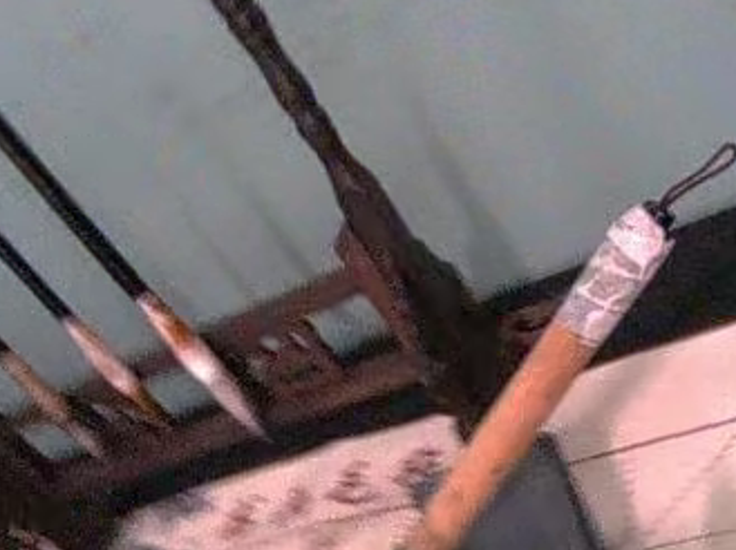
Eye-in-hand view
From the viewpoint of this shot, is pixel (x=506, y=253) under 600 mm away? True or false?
True

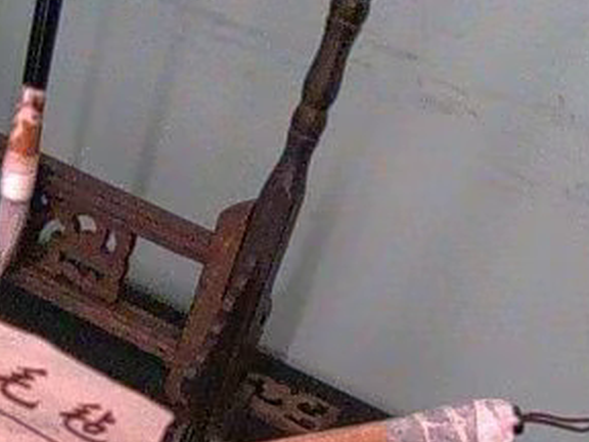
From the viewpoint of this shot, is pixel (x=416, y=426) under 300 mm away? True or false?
True

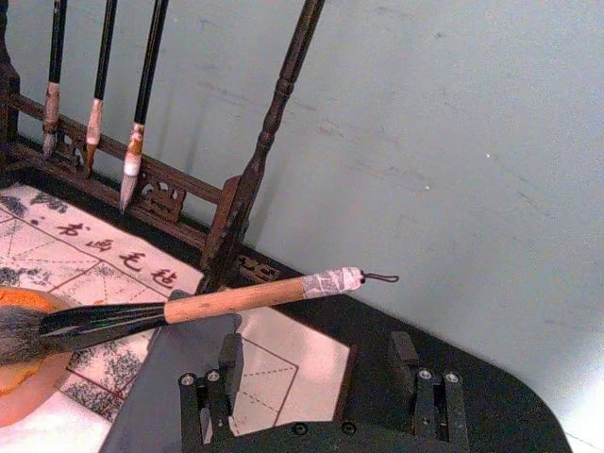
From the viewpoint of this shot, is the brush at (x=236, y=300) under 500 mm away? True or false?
True

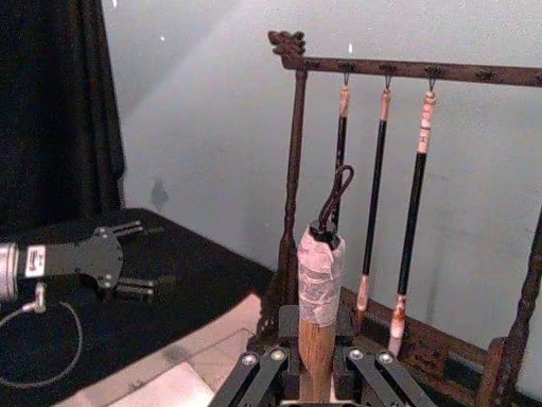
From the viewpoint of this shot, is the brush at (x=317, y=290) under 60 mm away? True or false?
False

